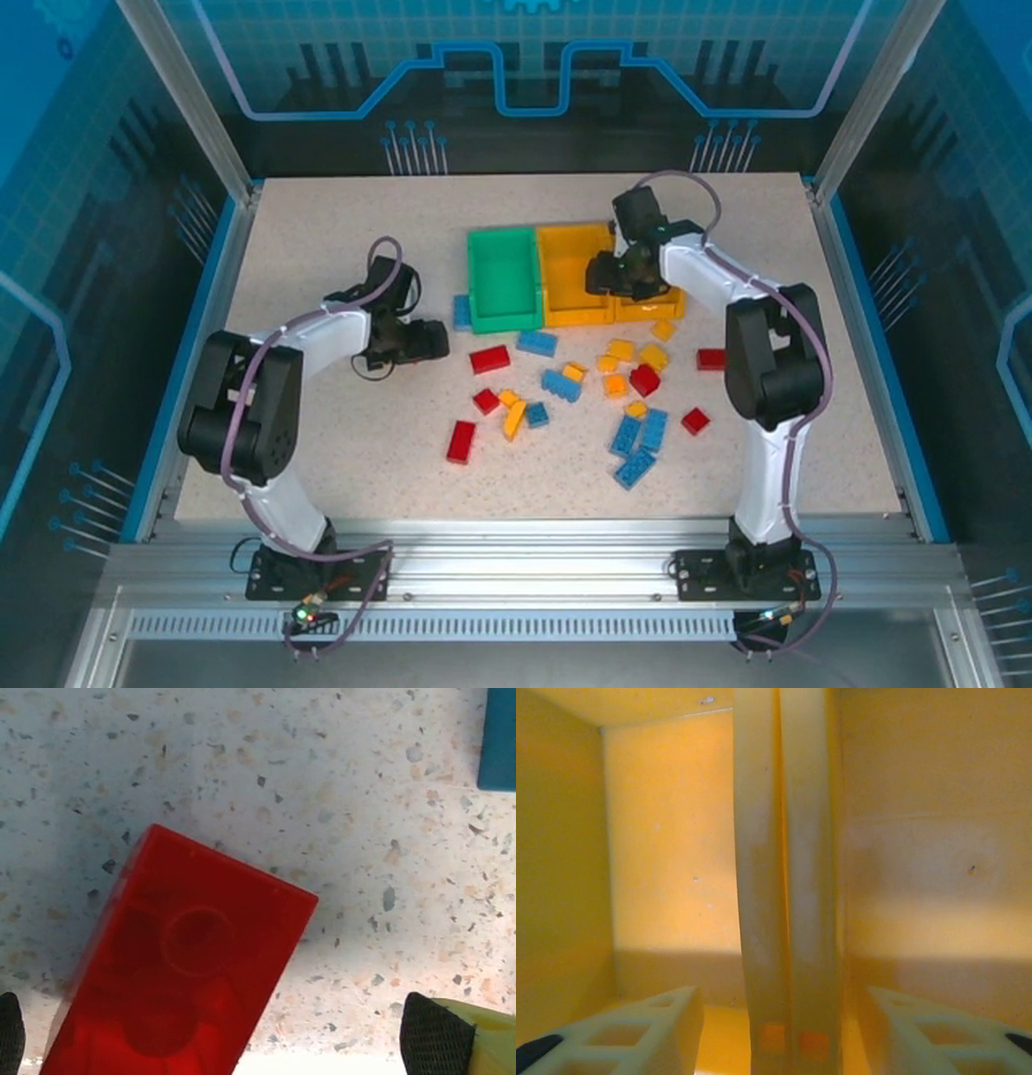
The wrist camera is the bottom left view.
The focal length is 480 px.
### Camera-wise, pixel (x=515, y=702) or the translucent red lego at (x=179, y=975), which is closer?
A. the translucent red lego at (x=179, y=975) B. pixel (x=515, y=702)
A

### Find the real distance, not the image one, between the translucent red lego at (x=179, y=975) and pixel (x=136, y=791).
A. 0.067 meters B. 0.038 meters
B

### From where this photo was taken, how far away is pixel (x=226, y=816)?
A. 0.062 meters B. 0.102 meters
B

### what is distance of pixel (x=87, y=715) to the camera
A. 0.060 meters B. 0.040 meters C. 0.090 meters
C

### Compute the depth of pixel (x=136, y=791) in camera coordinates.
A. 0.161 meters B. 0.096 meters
B

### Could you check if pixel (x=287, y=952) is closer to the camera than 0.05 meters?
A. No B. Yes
A

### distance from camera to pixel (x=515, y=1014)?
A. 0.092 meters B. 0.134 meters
B

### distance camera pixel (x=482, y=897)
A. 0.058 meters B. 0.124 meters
B

